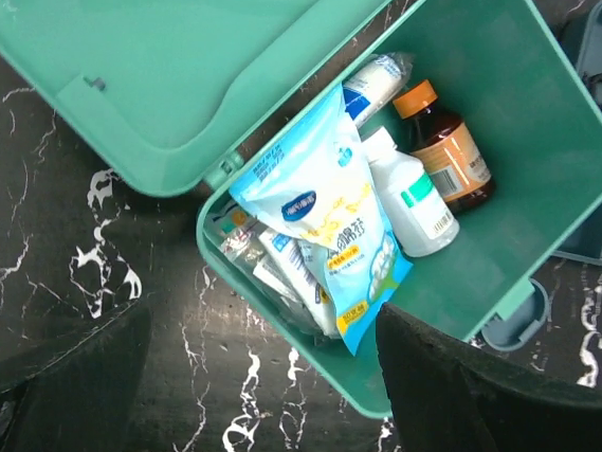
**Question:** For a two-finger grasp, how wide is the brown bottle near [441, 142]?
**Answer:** approximately 0.037 meters

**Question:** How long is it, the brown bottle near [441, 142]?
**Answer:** approximately 0.101 meters

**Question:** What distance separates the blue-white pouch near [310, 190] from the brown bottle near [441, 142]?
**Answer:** approximately 0.126 meters

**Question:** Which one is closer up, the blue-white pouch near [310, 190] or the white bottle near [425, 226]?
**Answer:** the blue-white pouch

